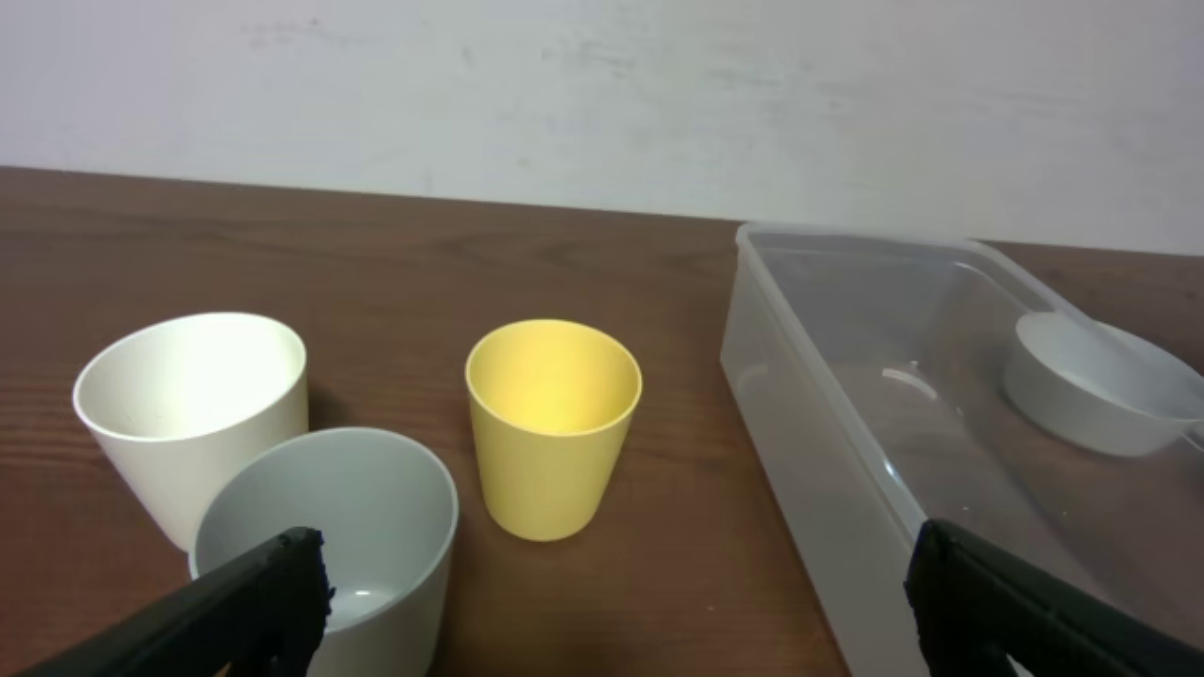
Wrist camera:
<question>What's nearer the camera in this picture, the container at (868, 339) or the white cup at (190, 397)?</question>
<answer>the white cup</answer>
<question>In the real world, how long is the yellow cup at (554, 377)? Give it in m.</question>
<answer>0.103 meters</answer>
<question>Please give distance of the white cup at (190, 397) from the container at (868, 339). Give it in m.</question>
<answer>0.404 meters</answer>
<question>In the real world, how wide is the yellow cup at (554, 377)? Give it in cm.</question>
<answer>6.1 centimeters</answer>
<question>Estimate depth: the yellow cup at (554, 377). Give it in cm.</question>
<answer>30.2 centimeters</answer>
